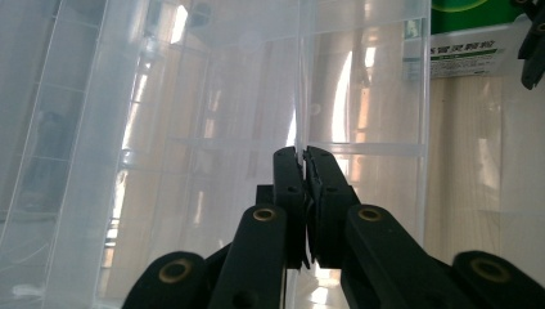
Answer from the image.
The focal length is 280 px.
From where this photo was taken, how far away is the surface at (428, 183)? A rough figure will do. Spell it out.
twenty-six centimetres
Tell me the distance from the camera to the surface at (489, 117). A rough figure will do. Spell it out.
twenty-five centimetres
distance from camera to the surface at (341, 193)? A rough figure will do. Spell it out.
eight centimetres
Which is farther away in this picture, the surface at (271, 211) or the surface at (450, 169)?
the surface at (450, 169)
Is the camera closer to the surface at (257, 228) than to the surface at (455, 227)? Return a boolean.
true
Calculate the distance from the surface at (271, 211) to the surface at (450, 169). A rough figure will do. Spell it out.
twenty-four centimetres
